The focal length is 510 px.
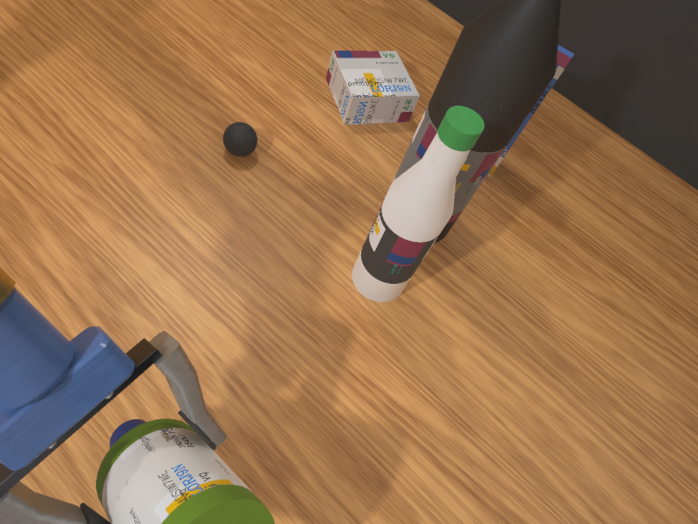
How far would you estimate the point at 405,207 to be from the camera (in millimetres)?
430

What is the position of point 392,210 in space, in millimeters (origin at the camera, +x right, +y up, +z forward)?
(37, 44, 442)

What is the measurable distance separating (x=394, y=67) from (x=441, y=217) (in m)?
0.349

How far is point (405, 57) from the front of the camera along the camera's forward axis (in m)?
0.798

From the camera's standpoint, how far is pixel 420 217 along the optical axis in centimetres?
42.9

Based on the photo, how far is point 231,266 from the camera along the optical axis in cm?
52.8

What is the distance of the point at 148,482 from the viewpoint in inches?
11.13

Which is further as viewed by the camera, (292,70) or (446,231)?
(292,70)

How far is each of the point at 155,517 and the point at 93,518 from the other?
58 millimetres

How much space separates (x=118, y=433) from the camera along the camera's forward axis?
0.361 m

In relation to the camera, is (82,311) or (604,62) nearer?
(82,311)

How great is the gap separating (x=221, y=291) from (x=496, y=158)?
0.994 ft

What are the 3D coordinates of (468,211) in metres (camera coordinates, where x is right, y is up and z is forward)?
(0.153, 0.064, 0.651)

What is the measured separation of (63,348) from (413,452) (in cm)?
32.3

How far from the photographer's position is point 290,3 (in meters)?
0.804

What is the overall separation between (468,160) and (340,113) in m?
0.261

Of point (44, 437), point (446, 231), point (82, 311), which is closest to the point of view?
point (44, 437)

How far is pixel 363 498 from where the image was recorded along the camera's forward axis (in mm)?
438

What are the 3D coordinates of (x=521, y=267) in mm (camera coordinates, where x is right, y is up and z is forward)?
(210, -7, 621)

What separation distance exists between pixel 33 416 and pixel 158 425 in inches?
3.65

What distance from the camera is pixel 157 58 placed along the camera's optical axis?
66.8cm

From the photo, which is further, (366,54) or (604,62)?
(604,62)

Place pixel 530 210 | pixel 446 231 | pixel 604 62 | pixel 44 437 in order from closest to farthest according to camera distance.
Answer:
pixel 44 437 → pixel 446 231 → pixel 530 210 → pixel 604 62
